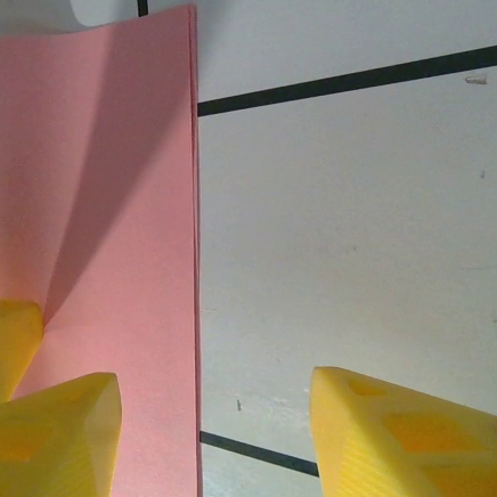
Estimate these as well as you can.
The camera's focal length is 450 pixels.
Before grasping the paper at (100, 178), what lateral and vertical alignment move is needed?
left by 0.037 m, then up by 0.019 m

Quick check: fingertips to the paper at (100, 178), along the approach axis, how far?
0.077 m

